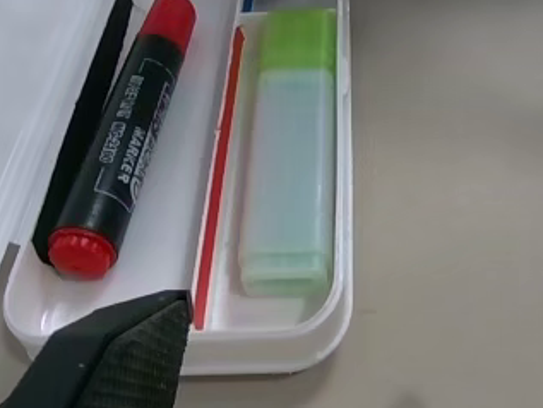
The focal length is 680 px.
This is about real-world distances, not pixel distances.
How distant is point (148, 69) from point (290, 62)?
4.6cm

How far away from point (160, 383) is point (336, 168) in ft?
0.40

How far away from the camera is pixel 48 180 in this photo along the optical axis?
0.20 metres

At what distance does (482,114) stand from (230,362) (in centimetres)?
12.6

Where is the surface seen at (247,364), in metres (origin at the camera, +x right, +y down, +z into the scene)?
(-0.006, 0.040, 0.168)

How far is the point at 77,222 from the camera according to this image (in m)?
0.19

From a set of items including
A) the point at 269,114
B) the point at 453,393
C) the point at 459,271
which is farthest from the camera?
the point at 269,114

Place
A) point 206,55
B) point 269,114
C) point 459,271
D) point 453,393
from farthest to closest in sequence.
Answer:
point 206,55 > point 269,114 > point 459,271 > point 453,393

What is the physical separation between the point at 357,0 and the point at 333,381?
168mm

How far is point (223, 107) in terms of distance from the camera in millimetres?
222

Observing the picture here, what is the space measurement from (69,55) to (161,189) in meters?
0.06

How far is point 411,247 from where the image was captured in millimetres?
199

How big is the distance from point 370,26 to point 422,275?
118 millimetres

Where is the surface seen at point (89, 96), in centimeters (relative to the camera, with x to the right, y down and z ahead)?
(-5.7, -3.4, 23.2)

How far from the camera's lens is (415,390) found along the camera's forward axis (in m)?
0.17

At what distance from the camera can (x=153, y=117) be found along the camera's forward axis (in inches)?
8.68

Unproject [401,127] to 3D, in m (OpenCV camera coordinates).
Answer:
(0.045, -0.026, 0.232)

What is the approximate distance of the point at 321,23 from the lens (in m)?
0.24

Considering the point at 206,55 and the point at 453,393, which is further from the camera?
the point at 206,55

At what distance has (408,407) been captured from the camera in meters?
0.17

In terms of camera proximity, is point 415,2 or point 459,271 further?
point 415,2

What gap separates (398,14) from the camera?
272mm

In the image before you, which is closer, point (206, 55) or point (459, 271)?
point (459, 271)
